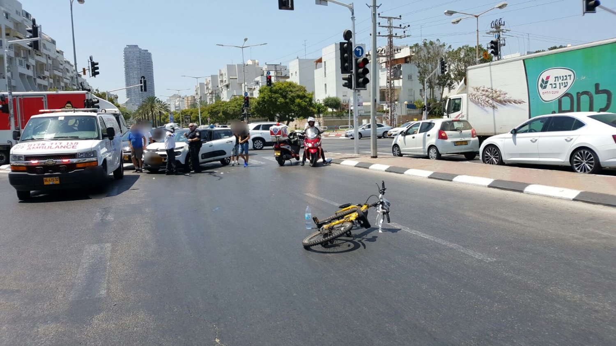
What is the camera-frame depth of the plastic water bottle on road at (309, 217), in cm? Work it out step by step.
Opposite edges: (307, 206), (309, 229)
Physical span parallel to the image plane ≈ 33.3 cm
Span in the image = √((309 - 307)² + (229 - 206)²) = 23 px
Focal length ≈ 450 px
Distance from the camera = focal length × physical span / span in the image = 450 × 33.3 / 23 = 651.5 cm
